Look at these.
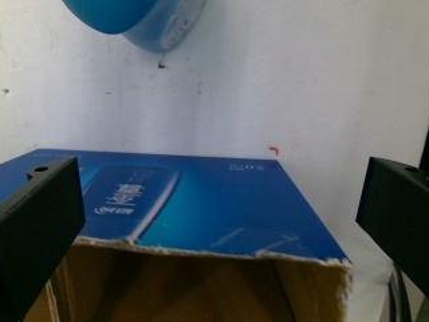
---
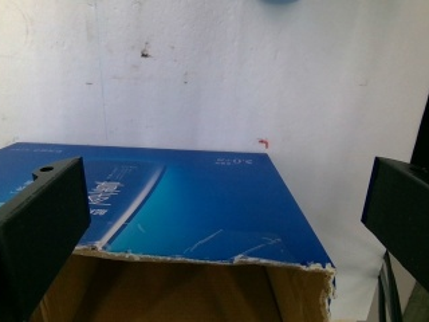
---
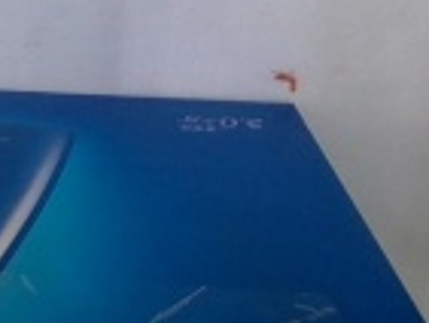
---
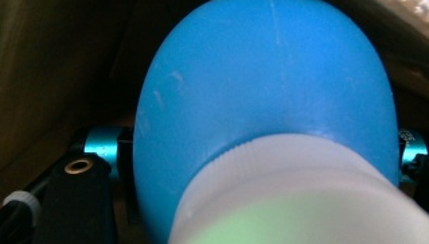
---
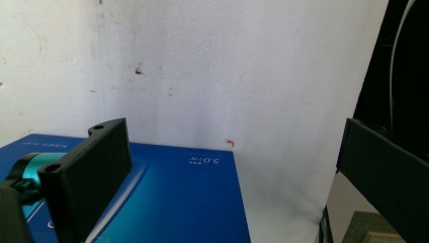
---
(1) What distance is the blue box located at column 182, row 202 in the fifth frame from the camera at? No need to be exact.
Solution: 176 millimeters
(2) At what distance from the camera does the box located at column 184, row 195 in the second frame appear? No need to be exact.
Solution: 184 millimeters
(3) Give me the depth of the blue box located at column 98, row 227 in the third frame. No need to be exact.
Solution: 178 millimeters
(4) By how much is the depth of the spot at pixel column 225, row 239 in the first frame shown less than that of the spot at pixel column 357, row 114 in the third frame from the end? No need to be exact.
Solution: 150 millimeters
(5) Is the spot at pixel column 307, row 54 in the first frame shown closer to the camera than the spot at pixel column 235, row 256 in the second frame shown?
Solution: no
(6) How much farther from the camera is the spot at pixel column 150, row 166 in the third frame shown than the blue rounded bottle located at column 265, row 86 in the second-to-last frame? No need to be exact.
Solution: 138 millimeters
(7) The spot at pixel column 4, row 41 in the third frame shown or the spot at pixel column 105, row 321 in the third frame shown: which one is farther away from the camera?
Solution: the spot at pixel column 4, row 41 in the third frame shown
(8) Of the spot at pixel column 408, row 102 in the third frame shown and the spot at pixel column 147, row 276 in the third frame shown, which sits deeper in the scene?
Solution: the spot at pixel column 408, row 102 in the third frame shown
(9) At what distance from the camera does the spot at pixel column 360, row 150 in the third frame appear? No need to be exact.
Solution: 304 millimeters
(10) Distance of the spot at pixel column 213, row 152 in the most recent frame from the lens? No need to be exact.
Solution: 265 millimeters
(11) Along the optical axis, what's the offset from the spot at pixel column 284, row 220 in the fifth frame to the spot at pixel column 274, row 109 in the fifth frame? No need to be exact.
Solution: -53 millimeters
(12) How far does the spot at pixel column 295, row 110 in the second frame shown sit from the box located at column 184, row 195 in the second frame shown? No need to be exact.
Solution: 145 millimeters
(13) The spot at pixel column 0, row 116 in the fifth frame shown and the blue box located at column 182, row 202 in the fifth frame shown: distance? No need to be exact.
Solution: 246 millimeters
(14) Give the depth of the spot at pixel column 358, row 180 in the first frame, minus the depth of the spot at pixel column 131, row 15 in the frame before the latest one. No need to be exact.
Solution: 117 millimeters
